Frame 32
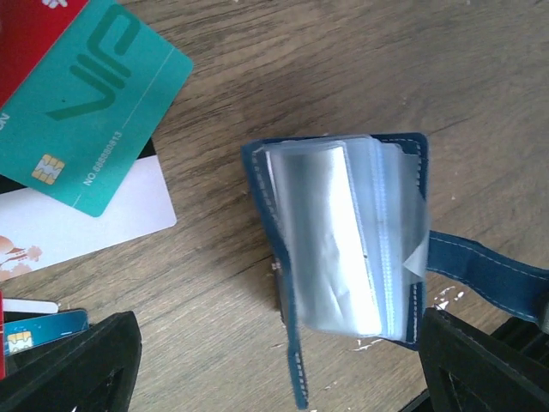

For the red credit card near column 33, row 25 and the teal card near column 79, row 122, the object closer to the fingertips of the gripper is the teal card.
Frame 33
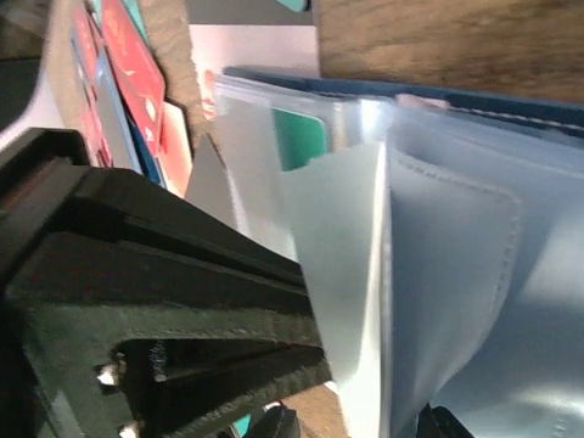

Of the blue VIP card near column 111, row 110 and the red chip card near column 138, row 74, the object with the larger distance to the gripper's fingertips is the blue VIP card.
